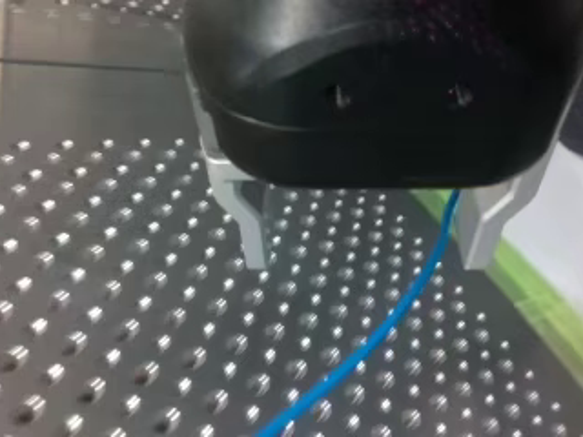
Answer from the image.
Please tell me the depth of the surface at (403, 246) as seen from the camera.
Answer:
Close to 33.4 centimetres.
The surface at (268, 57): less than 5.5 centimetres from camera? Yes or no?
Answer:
No
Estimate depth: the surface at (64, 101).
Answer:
Approximately 30.6 centimetres.
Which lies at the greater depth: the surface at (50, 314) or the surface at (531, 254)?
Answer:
It would be the surface at (531, 254).
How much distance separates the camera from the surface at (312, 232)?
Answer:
Somewhere near 31.0 centimetres.
